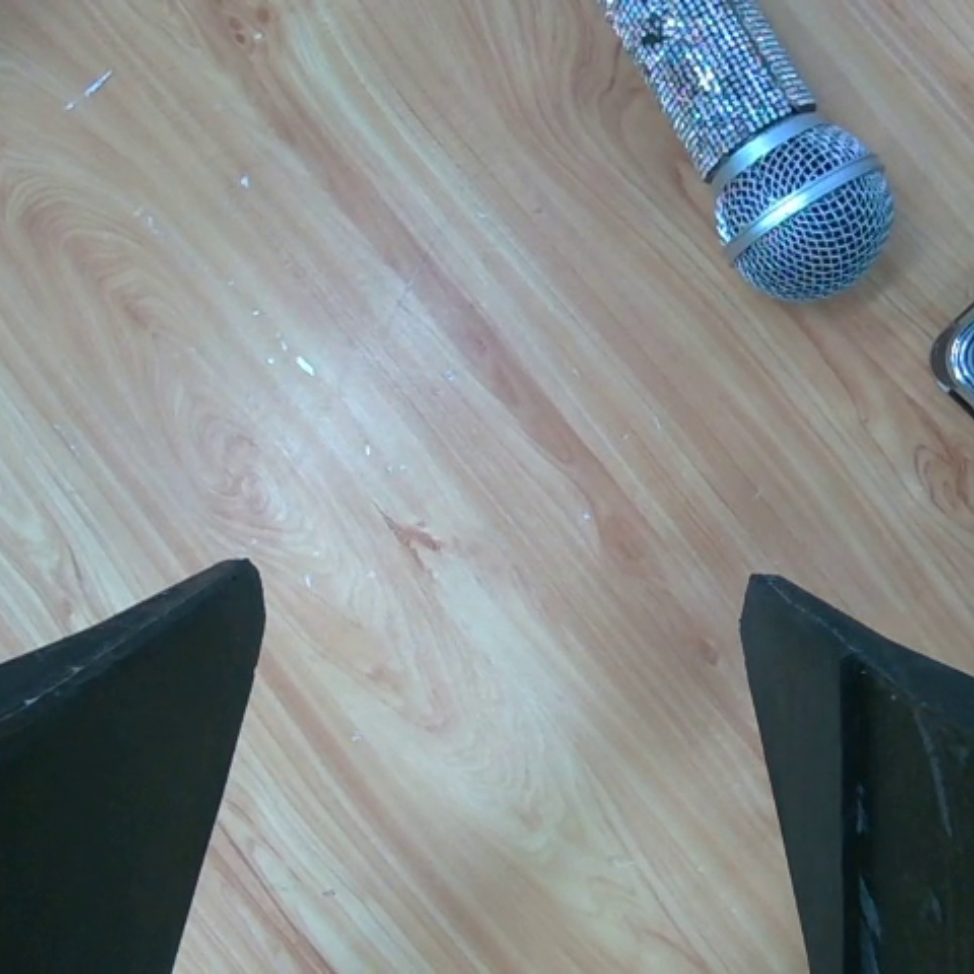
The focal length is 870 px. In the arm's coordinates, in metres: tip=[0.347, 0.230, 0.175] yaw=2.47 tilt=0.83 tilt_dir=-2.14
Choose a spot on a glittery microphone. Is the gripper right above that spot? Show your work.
Glittery microphone: pixel (790, 171)
Where the gripper would land: (573, 511)
Gap right in the image ≈ 0.065 m
Gap up in the image ≈ 0.099 m
Image right, in the arm's axes = (cos(yaw), sin(yaw)) = (cos(2.47), sin(2.47)) = (-0.783, 0.622)
Image up, in the arm's axes = (-sin(yaw), cos(yaw)) = (-0.622, -0.783)
Move = gap right · image right + gap up · image up = 0.065 · (-0.783, 0.622) + 0.099 · (-0.622, -0.783) = (-0.112, -0.037) m
Goal = tip + move = (0.347, 0.230) + (-0.112, -0.037) = (0.235, 0.193) m
Distance to move = √((-0.112)² + (-0.037)²) = 0.118 m
Lined up (within 0.02 m)? 0.118 ≥ 0.02, so no
